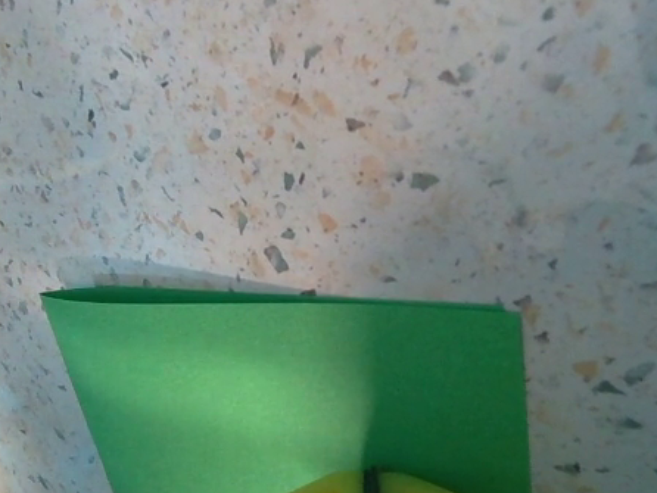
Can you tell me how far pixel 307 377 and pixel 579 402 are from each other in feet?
0.135

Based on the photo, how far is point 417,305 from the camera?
0.253 feet

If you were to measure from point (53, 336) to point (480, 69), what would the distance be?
116 mm

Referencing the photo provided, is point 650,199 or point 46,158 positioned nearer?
point 650,199

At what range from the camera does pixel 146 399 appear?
0.116 m

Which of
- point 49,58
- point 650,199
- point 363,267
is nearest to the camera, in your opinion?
point 650,199

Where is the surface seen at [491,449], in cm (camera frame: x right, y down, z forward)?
(2.2, 2.8, 7.6)

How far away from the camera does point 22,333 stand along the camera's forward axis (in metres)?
0.145

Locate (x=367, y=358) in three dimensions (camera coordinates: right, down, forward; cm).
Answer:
(0.6, 1.6, 8.3)

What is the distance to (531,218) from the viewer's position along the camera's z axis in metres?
0.065

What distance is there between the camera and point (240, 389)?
0.327 feet

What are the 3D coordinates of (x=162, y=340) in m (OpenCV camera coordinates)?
(-0.030, 0.018, 0.107)

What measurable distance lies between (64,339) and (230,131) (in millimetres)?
69

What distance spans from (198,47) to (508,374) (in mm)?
64

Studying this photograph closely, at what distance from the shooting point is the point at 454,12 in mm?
65

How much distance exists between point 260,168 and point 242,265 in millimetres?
17

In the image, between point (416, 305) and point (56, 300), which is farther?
point (56, 300)

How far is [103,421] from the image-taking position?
0.129 metres

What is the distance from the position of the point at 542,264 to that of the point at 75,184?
0.089 metres

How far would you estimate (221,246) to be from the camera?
96mm

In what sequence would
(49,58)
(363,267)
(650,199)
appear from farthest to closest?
(49,58)
(363,267)
(650,199)

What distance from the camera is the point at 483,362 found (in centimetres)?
7.3
